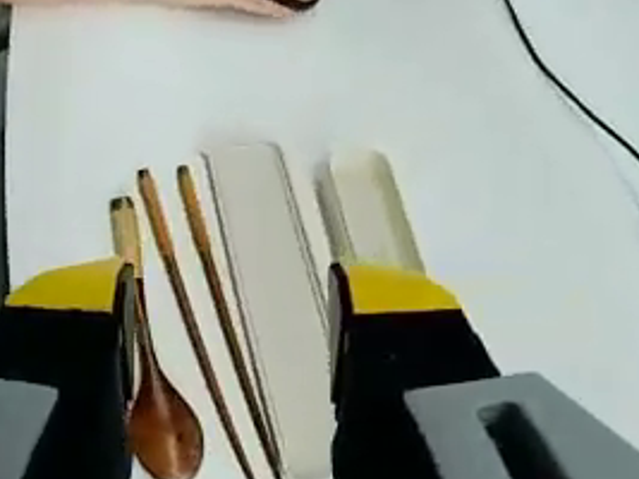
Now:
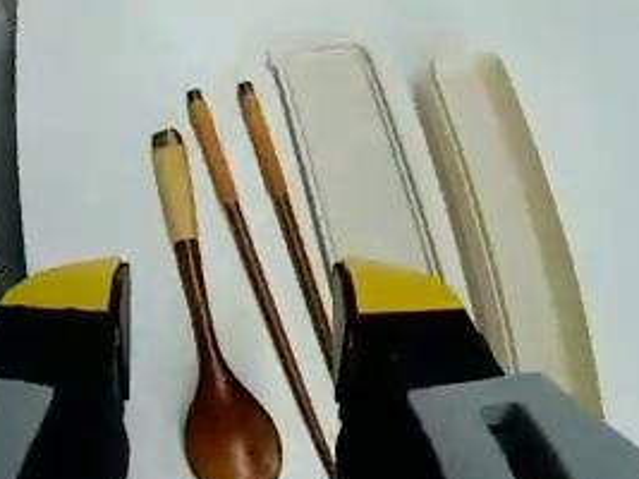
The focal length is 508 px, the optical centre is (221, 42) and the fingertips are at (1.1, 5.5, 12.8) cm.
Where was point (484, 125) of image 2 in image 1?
[370, 213]
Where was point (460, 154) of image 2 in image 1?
[347, 235]
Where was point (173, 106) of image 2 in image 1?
[127, 179]
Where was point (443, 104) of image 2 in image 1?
[336, 194]
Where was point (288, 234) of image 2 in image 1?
[211, 283]
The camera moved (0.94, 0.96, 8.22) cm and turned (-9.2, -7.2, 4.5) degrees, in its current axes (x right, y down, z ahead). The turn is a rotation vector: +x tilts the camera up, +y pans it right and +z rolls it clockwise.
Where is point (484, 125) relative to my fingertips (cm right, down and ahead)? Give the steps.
In image 1: (370, 213)
Lens distortion: too large to triangulate
Estimated depth ≈ 25.3 cm
Right of the camera ≈ 14.7 cm
Down from the camera ≈ 4.7 cm
From the fingertips = (right, down, depth) - fingertips = (14.7, 4.7, 25.3) - (1.1, 5.5, 12.8) = (13.6, -0.8, 12.5) cm
Would the fingertips close on that exact spot? no
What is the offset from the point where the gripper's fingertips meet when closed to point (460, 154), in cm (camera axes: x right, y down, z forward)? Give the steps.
In image 1: (347, 235)
Lens distortion: too large to triangulate
Estimated depth ≈ 24.0 cm
Right of the camera ≈ 12.5 cm
Down from the camera ≈ 5.9 cm
From the fingertips = (right, down, depth) - fingertips = (12.5, 5.9, 24.0) - (1.1, 5.5, 12.8) = (11.4, 0.4, 11.2) cm
Would the fingertips close on that exact spot? no
